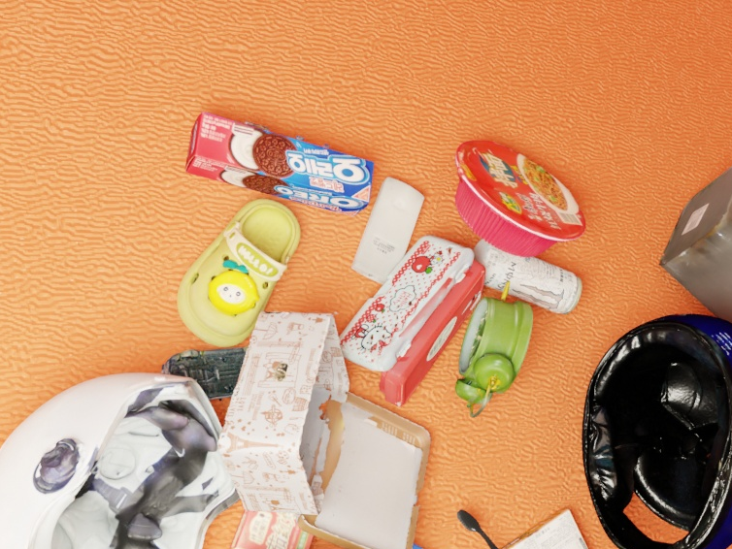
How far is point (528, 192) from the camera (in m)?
1.11
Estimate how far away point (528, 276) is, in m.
1.13
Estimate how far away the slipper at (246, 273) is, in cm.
96.8
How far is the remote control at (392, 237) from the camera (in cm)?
109.9
